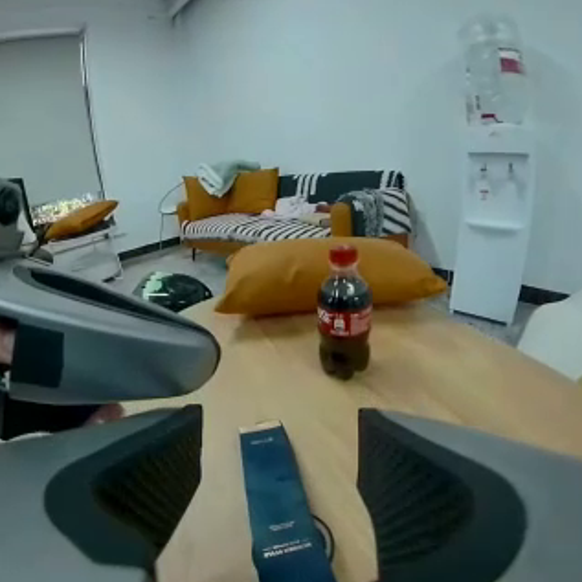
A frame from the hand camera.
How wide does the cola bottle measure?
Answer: 2.3in
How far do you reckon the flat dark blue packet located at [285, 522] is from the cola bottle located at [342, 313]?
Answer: 7.4in
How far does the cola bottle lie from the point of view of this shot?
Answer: 10.8in
